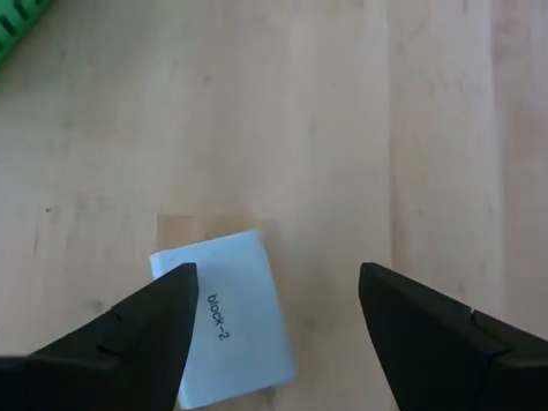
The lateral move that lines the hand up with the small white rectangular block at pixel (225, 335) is 1.6 centimeters left.
